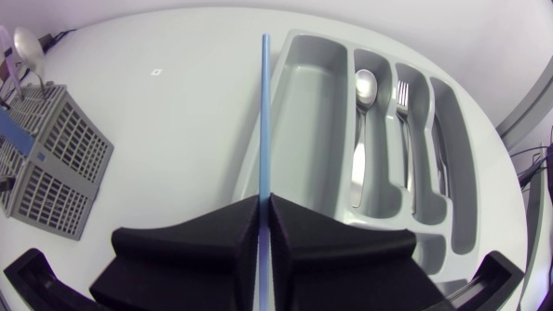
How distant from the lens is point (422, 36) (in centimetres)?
38.0

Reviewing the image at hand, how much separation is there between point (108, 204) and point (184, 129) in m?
0.137

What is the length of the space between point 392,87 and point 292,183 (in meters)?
0.178

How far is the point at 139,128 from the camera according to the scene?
0.240m

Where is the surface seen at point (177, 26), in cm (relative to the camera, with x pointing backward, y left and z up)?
(-36.6, 21.7, 28.3)

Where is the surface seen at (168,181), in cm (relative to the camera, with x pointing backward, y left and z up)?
(-21.1, 11.8, -3.0)

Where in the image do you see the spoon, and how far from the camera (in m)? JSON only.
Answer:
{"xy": [366, 84], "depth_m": 0.265}

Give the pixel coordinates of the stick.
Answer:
(263, 127)

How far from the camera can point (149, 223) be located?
187 millimetres

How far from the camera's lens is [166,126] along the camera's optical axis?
24.4 centimetres

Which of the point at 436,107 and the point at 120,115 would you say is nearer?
the point at 120,115

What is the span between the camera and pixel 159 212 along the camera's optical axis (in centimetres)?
19.4

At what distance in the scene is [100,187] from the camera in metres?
0.196

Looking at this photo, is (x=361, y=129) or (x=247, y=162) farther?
(x=361, y=129)

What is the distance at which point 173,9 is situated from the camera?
0.415 meters

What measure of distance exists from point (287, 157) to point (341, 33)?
31.1 cm

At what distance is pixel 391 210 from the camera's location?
17.5 centimetres

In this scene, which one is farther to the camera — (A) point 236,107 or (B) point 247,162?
(A) point 236,107

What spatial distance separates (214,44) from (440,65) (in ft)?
1.951
